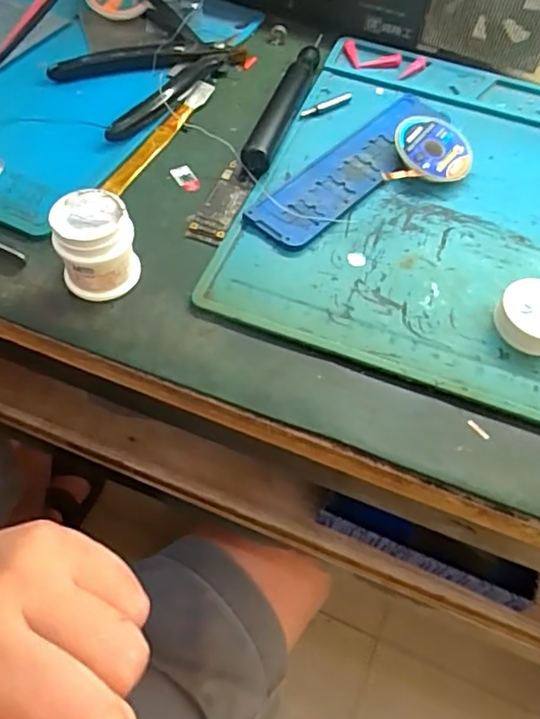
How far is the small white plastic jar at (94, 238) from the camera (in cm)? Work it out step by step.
Edges: (94, 188), (94, 303)
True size across the view ≈ 5.1 cm
Size in the image = 303 - 188 = 115 px
Focal length ≈ 600 px
Distance from the camera = focal length · true size / size in the image = 600 · 5.1 / 115 = 26.6 cm
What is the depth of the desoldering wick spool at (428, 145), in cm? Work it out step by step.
Edges: (385, 174), (469, 173)
True size across the view ≈ 4.6 cm
Size in the image = √((469 - 385)² + (174 - 173)²) = 84 px
Distance from the camera = focal length · true size / size in the image = 600 · 4.6 / 84 = 32.9 cm
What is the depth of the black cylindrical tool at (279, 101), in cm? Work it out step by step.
Edges: (322, 36), (243, 179)
True size across the view ≈ 9.7 cm
Size in the image = √((322 - 243)² + (179 - 36)²) = 163 px
Distance from the camera = focal length · true size / size in the image = 600 · 9.7 / 163 = 35.7 cm
